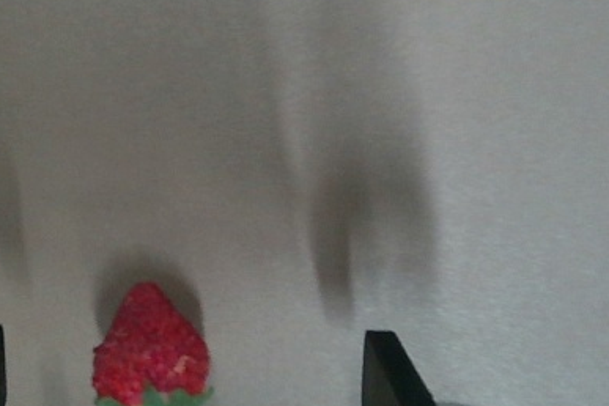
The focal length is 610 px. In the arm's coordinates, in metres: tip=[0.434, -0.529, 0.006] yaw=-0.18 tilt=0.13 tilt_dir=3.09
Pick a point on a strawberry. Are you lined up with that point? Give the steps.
Strawberry: pixel (150, 362)
Going straight down, the gripper lands at: (185, 364)
Gap right in the picture ≈ -0.006 m
Gap up in the picture ≈ 0.006 m
Picture right, in the arm's axes = (cos(yaw), sin(yaw)) = (cos(-0.18), sin(-0.18)) = (0.984, -0.179)
Picture up, in the arm's axes = (-sin(yaw), cos(yaw)) = (0.179, 0.984)
Move = gap right * picture right + gap up * picture up = -0.006 * (0.984, -0.179) + 0.006 * (0.179, 0.984) = (-0.005, 0.007) m
Target = tip + move = (0.434, -0.529) + (-0.005, 0.007) = (0.429, -0.522) m
Distance to move = sqrt((-0.005)^2 + 0.007^2) = 0.009 m
Lined up (within 0.02 m)? 0.009 < 0.02, so yes
